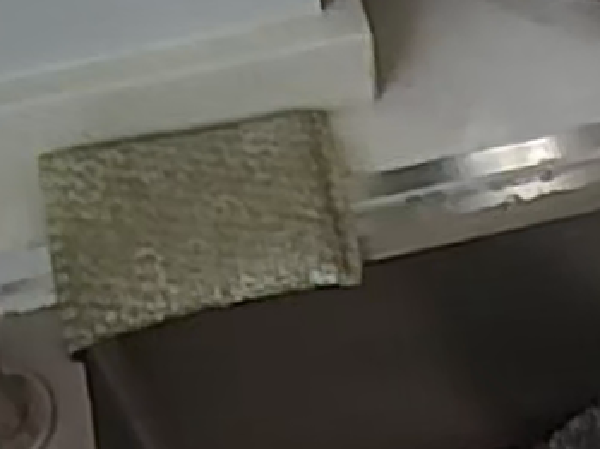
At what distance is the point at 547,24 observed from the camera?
582 mm

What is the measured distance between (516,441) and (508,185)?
20.8 cm

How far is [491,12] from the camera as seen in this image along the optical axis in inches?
23.04

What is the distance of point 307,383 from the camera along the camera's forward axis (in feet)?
2.089

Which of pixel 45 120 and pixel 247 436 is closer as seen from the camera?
pixel 45 120

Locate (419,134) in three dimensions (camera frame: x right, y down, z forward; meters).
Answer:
(0.051, -0.038, 0.580)

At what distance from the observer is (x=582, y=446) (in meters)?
0.692

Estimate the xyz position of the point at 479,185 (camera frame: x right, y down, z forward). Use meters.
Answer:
(0.073, -0.016, 0.555)

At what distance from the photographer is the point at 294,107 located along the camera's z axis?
1.865 ft

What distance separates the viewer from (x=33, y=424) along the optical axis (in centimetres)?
52.8

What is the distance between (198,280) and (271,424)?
154 millimetres

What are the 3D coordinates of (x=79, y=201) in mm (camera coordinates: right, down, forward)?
(-86, -9, 548)

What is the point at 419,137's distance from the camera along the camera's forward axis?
58.0 centimetres

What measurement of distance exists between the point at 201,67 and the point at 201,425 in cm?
18.6

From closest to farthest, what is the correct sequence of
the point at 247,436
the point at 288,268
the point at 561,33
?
the point at 288,268, the point at 561,33, the point at 247,436

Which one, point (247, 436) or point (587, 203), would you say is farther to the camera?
point (247, 436)

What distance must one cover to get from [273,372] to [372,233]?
0.106 m

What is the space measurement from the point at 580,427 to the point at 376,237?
0.703 ft

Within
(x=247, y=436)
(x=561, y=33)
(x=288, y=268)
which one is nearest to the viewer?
(x=288, y=268)

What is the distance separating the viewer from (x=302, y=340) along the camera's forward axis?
602 millimetres

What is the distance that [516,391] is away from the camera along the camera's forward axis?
2.268 feet

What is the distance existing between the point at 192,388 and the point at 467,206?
0.509ft
